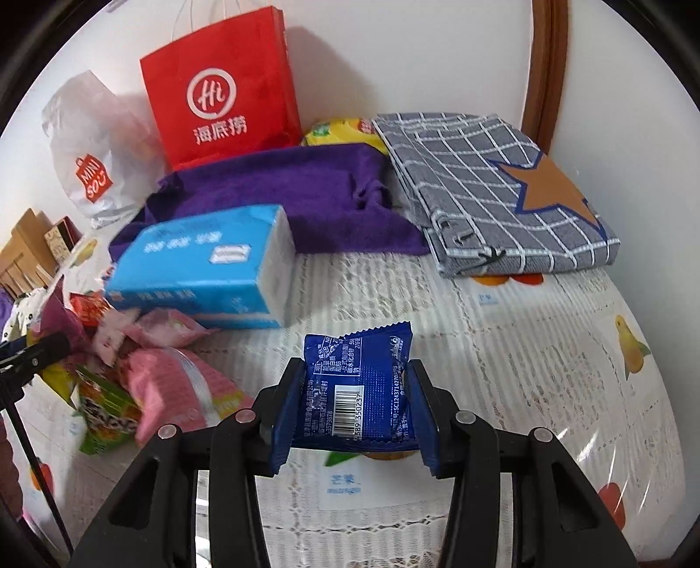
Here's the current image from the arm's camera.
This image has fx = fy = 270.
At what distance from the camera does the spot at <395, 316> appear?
0.192 m
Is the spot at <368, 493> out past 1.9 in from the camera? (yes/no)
yes
